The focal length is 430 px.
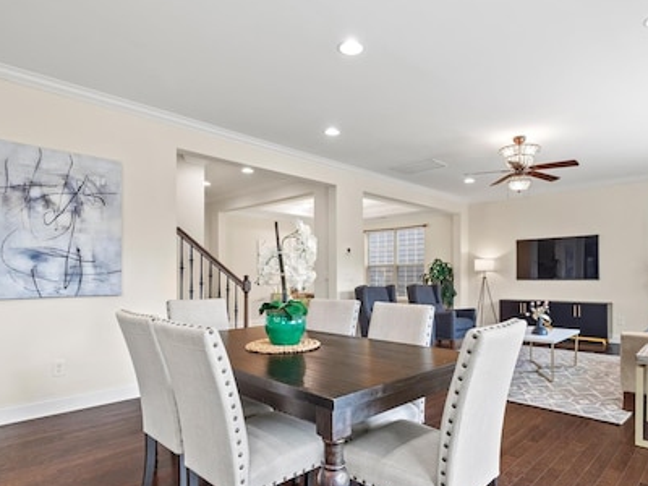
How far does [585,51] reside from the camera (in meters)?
2.88

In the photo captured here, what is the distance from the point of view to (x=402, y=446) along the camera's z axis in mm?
1527

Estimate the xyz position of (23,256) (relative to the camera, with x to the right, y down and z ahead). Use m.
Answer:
(-2.23, 0.12, 3.37)

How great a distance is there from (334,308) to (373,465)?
5.63 feet

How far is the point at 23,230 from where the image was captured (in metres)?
3.38

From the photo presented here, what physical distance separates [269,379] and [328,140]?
371 centimetres

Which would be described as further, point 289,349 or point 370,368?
point 289,349

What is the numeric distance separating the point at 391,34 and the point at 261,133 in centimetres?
218

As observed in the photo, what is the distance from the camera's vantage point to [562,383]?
4.06m

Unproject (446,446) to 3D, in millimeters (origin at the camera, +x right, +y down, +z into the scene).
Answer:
(396, 657, 1293)

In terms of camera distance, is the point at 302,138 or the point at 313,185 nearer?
the point at 302,138

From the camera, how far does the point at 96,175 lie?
375 centimetres

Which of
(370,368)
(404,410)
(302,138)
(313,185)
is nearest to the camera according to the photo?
(370,368)

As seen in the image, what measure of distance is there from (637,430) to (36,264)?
175 inches

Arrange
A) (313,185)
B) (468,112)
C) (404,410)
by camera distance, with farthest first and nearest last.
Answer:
(313,185) → (468,112) → (404,410)

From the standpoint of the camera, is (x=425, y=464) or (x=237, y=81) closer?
(x=425, y=464)

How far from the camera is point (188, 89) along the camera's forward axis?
3694mm

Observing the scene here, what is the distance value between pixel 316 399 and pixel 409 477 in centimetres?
42

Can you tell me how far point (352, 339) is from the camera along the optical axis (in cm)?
249

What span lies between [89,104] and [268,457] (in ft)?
11.2

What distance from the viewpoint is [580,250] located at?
6.80m

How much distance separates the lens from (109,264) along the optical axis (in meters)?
3.75

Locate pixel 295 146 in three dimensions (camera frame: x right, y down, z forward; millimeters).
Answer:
(-305, -1096, 5136)
